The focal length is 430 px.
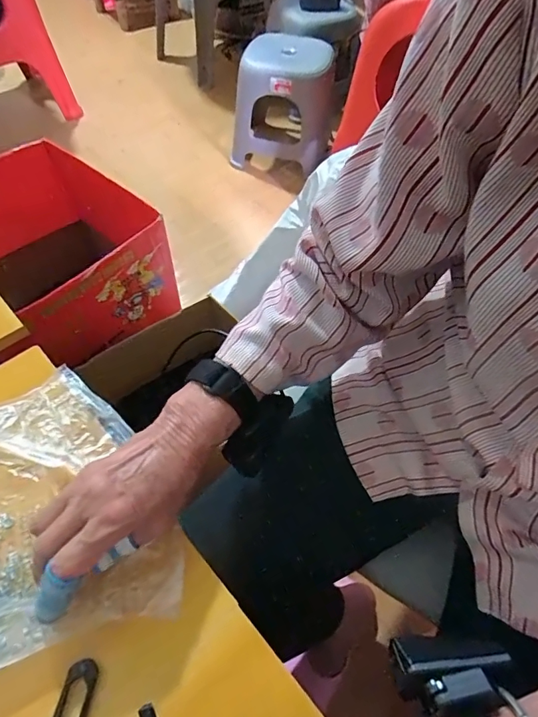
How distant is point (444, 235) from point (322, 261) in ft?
0.317

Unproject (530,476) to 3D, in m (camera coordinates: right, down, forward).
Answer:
(0.172, 0.078, 0.283)

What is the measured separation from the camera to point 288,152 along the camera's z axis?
1398 mm

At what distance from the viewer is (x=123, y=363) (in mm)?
746

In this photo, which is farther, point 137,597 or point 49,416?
point 49,416

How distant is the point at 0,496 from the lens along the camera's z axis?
337mm

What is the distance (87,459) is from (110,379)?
1.360 ft

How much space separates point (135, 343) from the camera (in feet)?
2.436

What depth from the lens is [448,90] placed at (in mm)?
199

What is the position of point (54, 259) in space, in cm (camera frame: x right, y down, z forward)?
(-48.6, -22.4, 97.6)

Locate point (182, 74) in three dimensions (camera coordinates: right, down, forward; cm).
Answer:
(-35.4, -116.8, 177.0)

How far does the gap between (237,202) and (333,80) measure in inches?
17.77

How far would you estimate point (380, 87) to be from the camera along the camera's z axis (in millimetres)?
932

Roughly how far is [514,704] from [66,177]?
1032 millimetres

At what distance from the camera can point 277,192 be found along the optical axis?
1375 millimetres

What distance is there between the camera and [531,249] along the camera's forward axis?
0.716 ft

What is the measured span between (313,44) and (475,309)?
4.338 ft

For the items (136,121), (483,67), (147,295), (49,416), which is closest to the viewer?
(483,67)

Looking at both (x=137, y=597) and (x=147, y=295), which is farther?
(x=147, y=295)

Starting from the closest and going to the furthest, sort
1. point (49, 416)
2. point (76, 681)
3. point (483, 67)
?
point (483, 67), point (76, 681), point (49, 416)

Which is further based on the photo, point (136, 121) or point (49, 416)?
point (136, 121)

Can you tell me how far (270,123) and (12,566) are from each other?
1634 millimetres

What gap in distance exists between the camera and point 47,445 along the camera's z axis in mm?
358
